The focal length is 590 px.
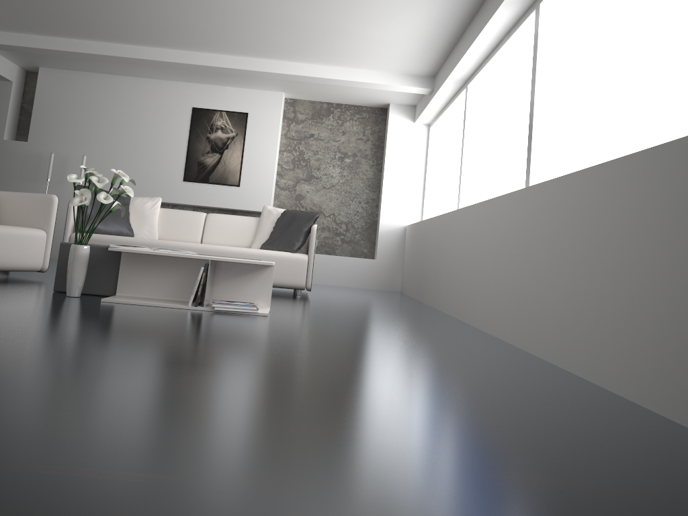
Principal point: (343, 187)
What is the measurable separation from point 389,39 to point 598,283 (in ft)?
12.6

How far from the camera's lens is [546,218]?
9.66ft

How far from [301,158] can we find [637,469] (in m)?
7.07

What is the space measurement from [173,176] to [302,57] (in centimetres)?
257

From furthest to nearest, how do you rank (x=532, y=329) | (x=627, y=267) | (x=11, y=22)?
1. (x=11, y=22)
2. (x=532, y=329)
3. (x=627, y=267)

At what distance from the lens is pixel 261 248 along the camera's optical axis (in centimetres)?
572

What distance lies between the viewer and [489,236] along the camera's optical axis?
12.8 ft

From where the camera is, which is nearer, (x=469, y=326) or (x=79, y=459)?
(x=79, y=459)

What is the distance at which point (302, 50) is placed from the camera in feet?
20.4

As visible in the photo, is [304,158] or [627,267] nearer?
[627,267]

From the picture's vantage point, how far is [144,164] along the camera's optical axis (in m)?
7.79

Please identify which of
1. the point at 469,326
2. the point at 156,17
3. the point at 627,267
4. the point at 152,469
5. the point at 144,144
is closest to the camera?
the point at 152,469

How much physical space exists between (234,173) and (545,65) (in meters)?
4.82

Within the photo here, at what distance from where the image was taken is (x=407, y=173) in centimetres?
792

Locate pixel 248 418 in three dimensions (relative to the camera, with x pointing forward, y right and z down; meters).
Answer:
(1.38, -0.22, 0.54)

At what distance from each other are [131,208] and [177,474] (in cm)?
514

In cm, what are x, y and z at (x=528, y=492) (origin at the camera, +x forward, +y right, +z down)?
(108, 34, 56)

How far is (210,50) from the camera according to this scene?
21.4 ft

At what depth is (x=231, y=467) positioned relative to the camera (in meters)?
1.07

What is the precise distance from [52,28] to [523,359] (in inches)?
231

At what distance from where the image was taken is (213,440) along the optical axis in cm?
121

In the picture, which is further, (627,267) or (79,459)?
(627,267)

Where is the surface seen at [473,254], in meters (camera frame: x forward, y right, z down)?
(4.27, 0.93, 0.49)
